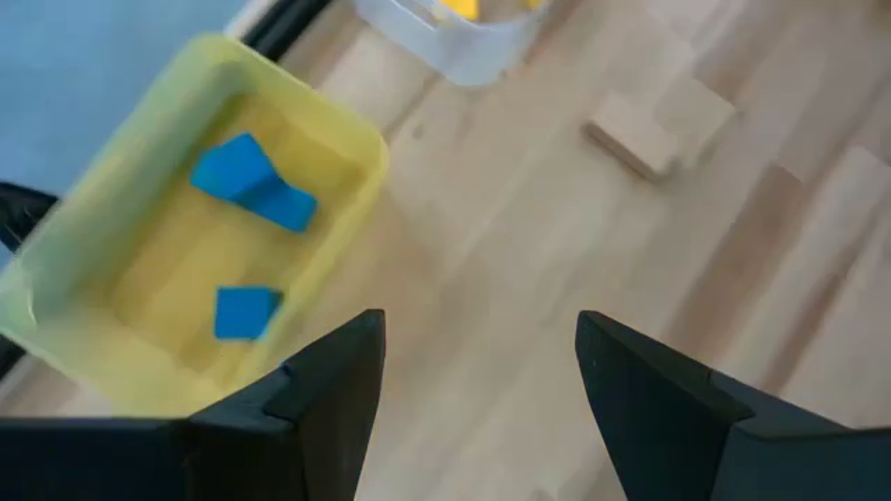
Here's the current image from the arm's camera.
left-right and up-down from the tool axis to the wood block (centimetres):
right by 12.0, up by 2.9
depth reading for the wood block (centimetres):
30.2
